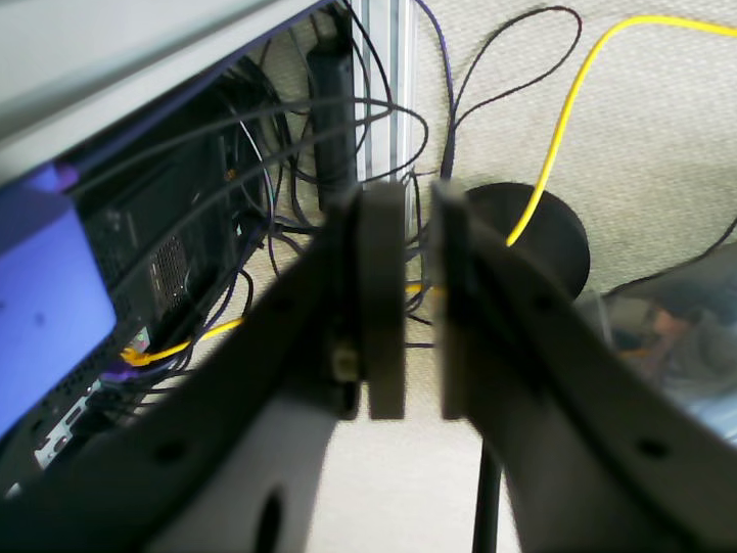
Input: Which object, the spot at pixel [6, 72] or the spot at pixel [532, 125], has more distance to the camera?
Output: The spot at pixel [532, 125]
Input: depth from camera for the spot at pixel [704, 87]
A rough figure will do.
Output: Around 0.55 metres
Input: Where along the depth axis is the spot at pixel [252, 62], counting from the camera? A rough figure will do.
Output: Around 0.66 metres
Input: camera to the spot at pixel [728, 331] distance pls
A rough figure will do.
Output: Around 0.57 metres
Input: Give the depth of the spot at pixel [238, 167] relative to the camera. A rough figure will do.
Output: Around 0.65 metres
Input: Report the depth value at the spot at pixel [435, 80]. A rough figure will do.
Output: Around 0.62 metres
